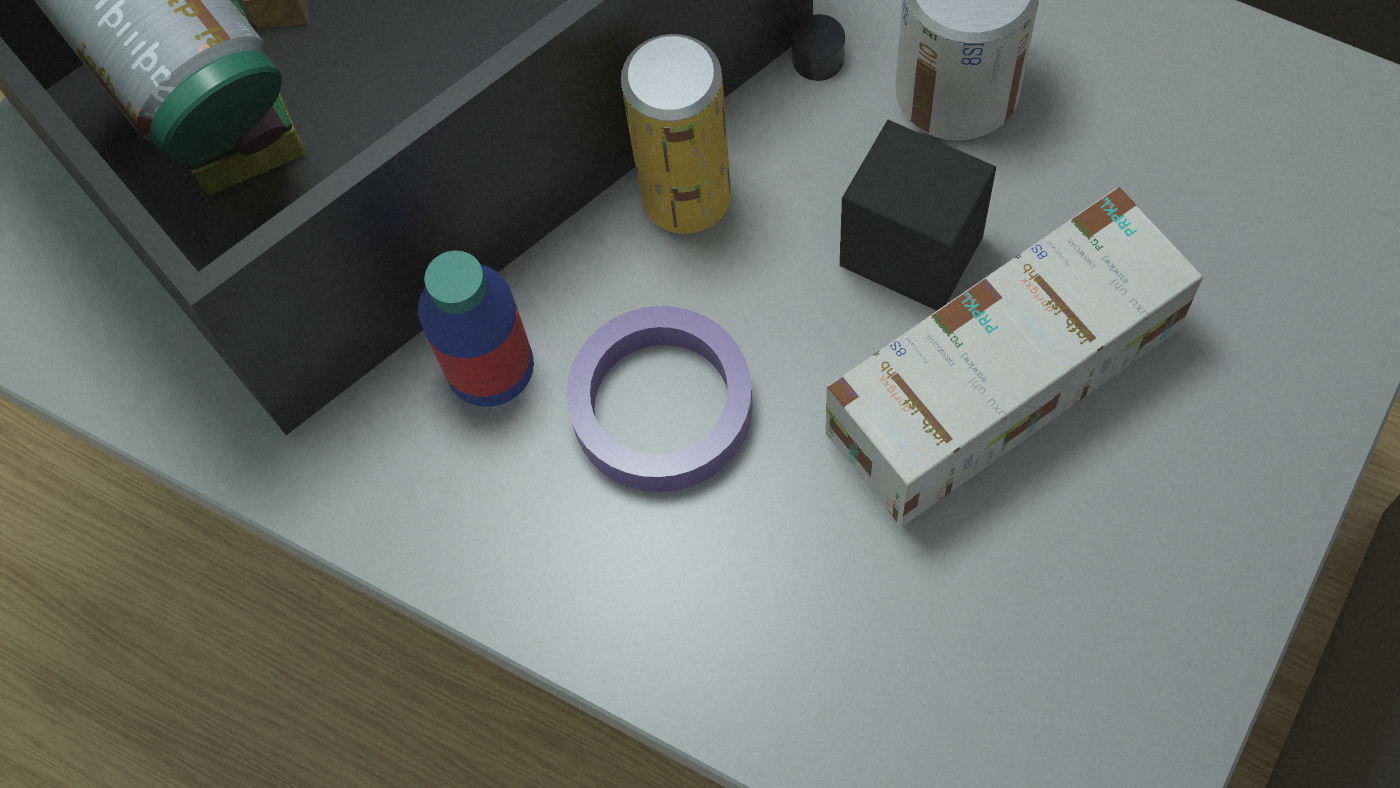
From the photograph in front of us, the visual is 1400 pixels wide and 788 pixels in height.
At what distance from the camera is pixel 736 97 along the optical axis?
1.087 metres

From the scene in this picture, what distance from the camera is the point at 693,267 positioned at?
1.044m

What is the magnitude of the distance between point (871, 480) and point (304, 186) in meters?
0.385

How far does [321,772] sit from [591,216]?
0.713 metres

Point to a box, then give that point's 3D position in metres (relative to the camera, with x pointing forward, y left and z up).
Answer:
(914, 214), at (0.957, -0.114, 0.095)

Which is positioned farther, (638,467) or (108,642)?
(108,642)

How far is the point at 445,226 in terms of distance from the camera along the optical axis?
38.22 inches

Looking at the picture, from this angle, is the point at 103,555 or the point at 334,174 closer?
the point at 334,174

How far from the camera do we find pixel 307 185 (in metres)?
1.077

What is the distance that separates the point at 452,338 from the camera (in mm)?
941

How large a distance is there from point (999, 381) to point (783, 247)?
0.573 ft

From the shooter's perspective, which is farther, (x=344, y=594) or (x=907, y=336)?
(x=344, y=594)

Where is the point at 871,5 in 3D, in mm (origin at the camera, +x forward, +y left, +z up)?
(1107, -106, 239)

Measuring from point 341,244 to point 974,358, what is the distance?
0.331 metres

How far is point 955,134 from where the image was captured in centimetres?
105.6

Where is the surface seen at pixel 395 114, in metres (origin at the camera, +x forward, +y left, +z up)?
(1.092, 0.185, 0.170)

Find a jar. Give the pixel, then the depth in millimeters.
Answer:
[174, 68], 921 millimeters

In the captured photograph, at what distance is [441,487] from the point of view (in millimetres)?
1000

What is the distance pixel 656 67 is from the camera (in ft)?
3.087
